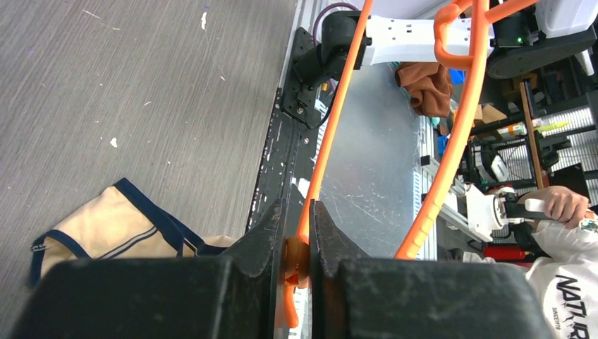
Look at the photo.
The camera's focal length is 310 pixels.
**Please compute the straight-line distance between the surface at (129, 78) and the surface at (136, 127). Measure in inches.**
2.4 in

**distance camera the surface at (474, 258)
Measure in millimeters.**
1081 mm

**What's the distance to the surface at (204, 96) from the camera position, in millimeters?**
430 mm

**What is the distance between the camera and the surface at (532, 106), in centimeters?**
255.6 cm

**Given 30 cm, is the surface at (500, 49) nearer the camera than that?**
no

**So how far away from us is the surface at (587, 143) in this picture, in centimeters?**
260.8 cm

